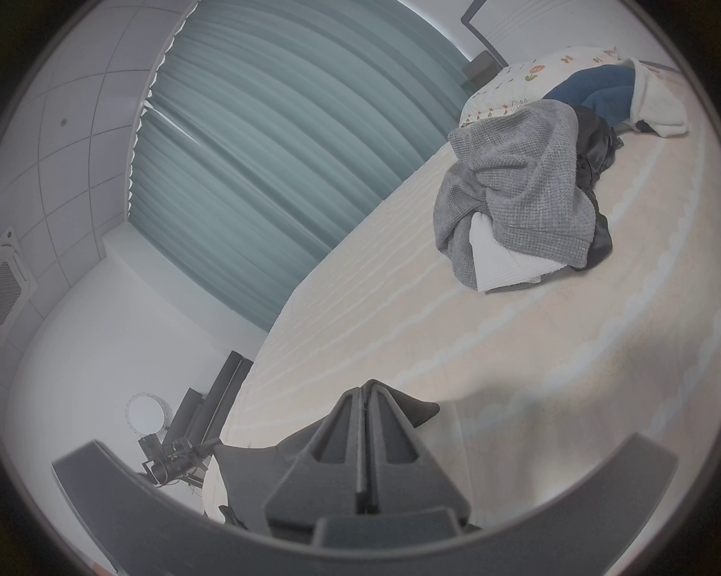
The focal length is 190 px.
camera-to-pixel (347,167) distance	1.21 m
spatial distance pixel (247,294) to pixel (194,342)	0.87 m
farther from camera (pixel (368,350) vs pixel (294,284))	Pixel (294,284)
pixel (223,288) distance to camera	2.03 m
